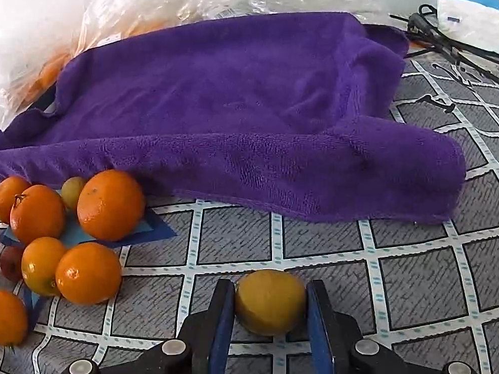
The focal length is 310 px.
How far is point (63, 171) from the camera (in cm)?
18.1
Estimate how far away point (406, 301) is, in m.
0.117
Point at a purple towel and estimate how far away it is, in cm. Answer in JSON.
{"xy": [259, 112], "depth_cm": 20.5}
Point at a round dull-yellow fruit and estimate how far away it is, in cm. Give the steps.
Pixel: (270, 297)
Edges: (270, 269), (270, 335)
Apparent size = 335 − 269 = 66 px
Real size ≈ 2.4 cm
Depth = focal length × real size / apparent size = 310 × 2.4 / 66 = 11.3 cm
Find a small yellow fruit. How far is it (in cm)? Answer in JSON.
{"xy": [70, 193], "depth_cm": 16.8}
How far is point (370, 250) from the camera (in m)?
0.134
